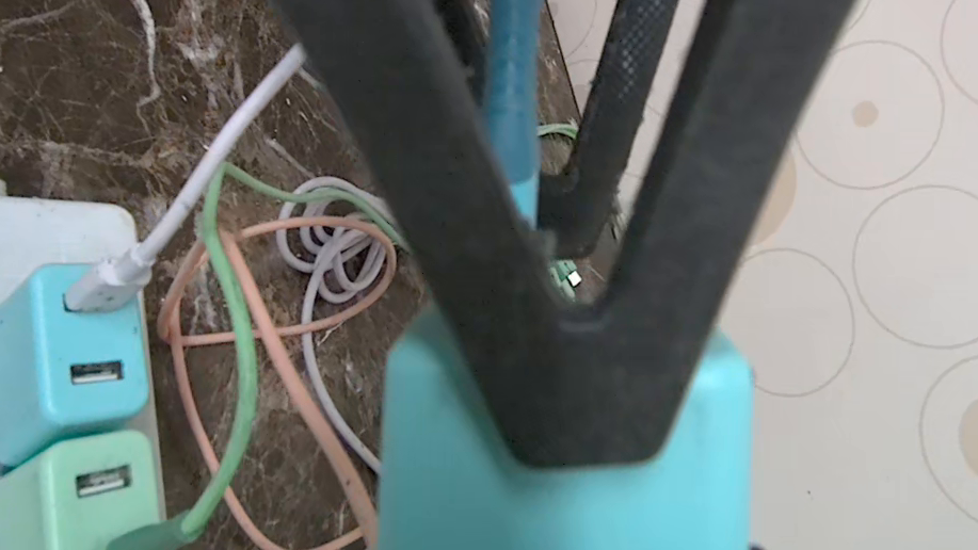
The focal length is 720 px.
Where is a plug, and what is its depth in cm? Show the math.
Position in the image: (64, 362)
Opposite edges: (53, 265), (72, 436)
Size in pixels = √((72 − 53)² + (436 − 265)²) = 172 px
Real size ≈ 4.1 cm
Depth = focal length × real size ÷ size in pixels = 720 × 4.1 ÷ 172 = 17.2 cm
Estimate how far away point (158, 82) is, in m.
0.32
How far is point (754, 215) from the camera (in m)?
0.06
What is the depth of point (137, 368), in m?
0.19
